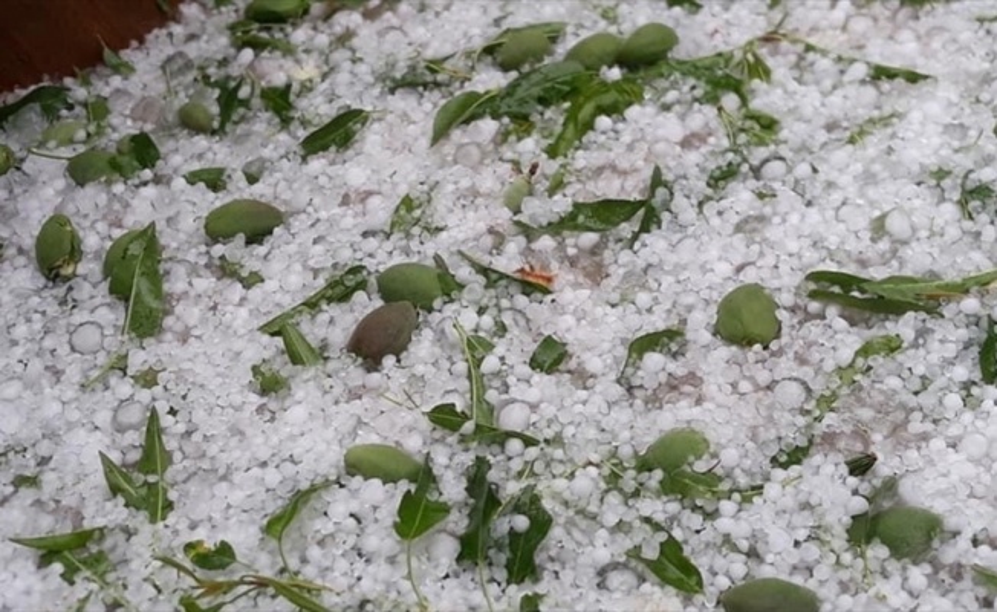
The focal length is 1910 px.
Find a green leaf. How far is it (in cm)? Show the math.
Location: (155, 468)
Edges: (152, 410), (158, 520)
Apparent span = sqrt((158 - 152)^2 + (520 - 410)^2) = 110 px
Actual span ≈ 4.7 cm
Depth = focal length * actual span / apparent span = 1910 * 4.7 / 110 = 81.6 cm
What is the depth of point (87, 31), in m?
0.988
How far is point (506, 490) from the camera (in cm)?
80.1
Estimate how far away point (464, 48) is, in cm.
99.3
